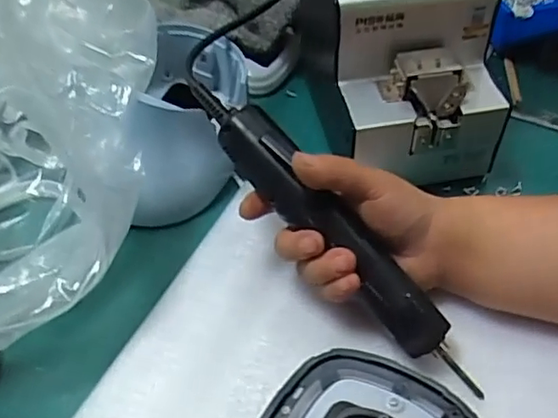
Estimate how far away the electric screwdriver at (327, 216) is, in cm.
37.4
